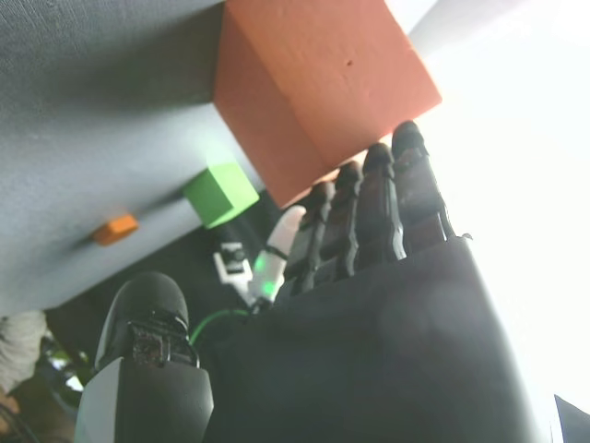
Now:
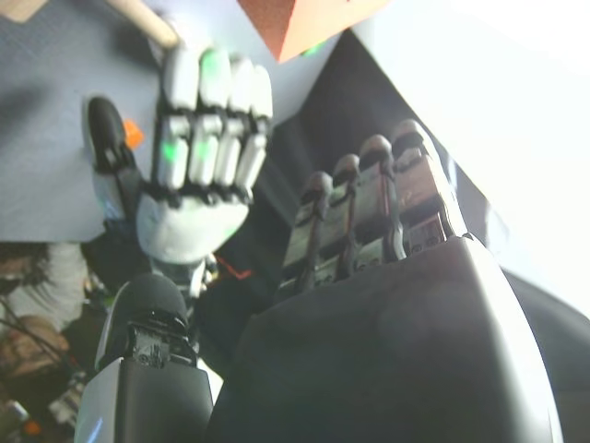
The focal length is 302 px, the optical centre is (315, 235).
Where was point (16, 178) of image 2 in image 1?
[20, 269]
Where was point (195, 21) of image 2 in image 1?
[212, 146]
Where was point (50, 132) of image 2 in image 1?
[64, 232]
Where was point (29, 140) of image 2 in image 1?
[44, 241]
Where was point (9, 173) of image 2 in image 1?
[16, 266]
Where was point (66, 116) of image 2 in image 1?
[84, 220]
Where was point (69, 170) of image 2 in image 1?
[69, 255]
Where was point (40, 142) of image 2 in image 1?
[53, 241]
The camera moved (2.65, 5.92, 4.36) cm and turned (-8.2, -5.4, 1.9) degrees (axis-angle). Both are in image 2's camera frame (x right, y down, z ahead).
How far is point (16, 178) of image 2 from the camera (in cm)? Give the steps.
Match in image 1: (20, 269)
Lens distortion: too large to triangulate
Depth by eye ≈ 31.5 cm
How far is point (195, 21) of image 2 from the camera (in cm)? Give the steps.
Match in image 1: (212, 146)
Lens distortion: small
With the camera's turn undone = (212, 146) rotated by (8.2, 5.4, -1.9) degrees = (235, 103)
Disparity in y = 103 - 21 = 82 px
Pixels from centre = 103 - 235 = -132 px
Depth = (focal length * move down - pixels from centre * move ahead) / disparity = (302 * 5.92 - (-132) * 4.36) / 82 = (1787.84 - (-575.52)) / 82 = 2363.36 / 82 = 28.8 cm
